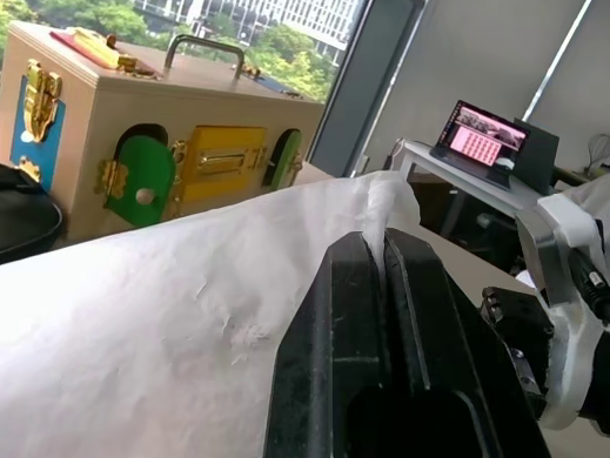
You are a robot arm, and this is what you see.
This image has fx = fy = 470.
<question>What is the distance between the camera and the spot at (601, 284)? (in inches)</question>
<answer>The camera is 7.5 inches from the spot at (601, 284).</answer>
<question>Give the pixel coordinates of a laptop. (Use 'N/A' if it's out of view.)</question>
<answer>(487, 142)</answer>
